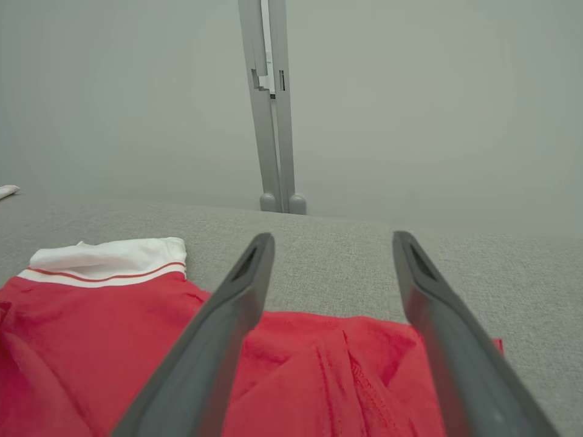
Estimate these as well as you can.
> What's the distance from my viewpoint to the garment at (115,339)?
[A] 10.6 centimetres [B] 22.6 centimetres
B
> Of point (254,346) and point (23,296), which lies nearer to the camera?
[A] point (23,296) [B] point (254,346)
B
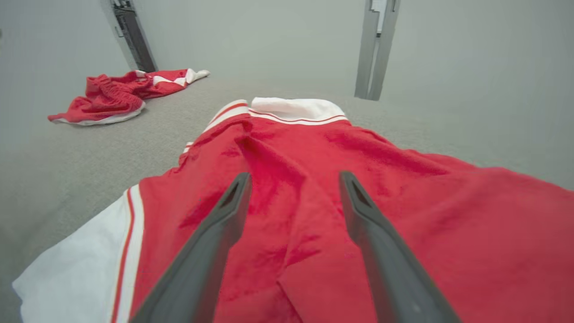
> What's the distance from my viewpoint to point (408,170)?
[A] 11.6 centimetres [B] 36.9 centimetres [C] 20.7 centimetres [D] 6.5 centimetres
C
> Of the shirt at (401,197) and point (223,57), which lies nearer to the camera?
[A] the shirt at (401,197) [B] point (223,57)
A
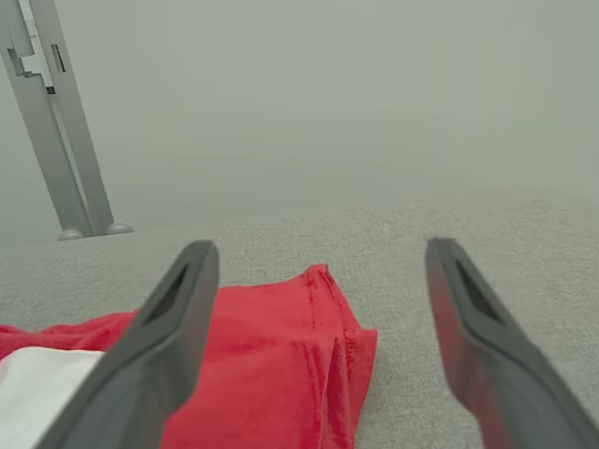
> What's the distance from my viewpoint to the garment at (259,384)?
[A] 24.9 centimetres [B] 37.6 centimetres
A
> Of point (102,260) and point (555,105), which lies nearer to the camera?
[A] point (102,260) [B] point (555,105)
A
